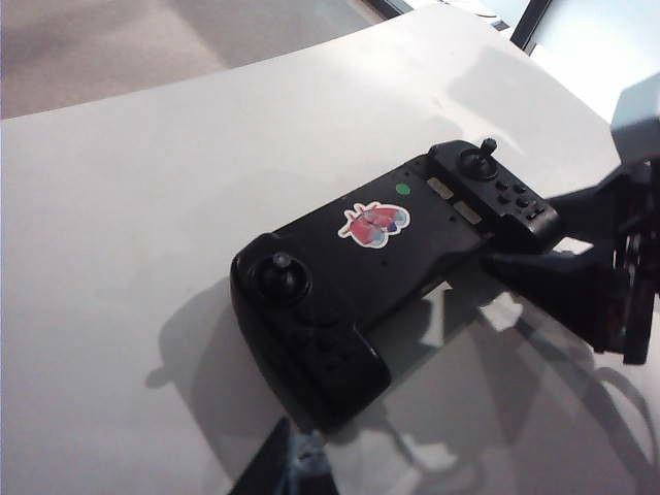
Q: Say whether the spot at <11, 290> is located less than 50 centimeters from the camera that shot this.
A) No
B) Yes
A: B) Yes
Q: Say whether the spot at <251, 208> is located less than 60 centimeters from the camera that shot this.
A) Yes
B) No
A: A) Yes
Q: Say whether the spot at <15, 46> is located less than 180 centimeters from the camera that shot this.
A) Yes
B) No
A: A) Yes
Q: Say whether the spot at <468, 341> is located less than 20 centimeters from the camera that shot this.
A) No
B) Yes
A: A) No
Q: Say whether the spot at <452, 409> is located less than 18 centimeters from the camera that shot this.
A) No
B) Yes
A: A) No
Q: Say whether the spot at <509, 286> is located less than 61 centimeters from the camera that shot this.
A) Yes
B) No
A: A) Yes
